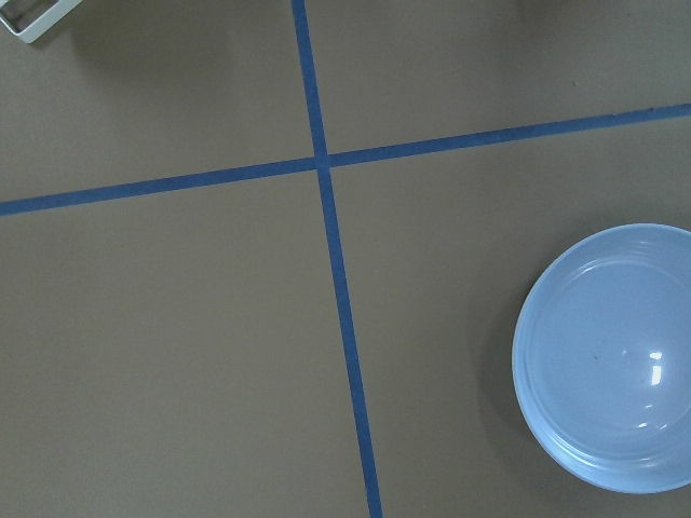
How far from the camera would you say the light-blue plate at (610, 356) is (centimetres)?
39.4 centimetres
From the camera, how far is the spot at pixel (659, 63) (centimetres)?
39.6 centimetres
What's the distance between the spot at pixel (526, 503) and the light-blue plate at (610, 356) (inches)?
5.3 inches
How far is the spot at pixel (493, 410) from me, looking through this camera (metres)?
0.398 metres
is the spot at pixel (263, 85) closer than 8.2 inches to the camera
nope
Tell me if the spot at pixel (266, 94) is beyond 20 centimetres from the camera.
yep
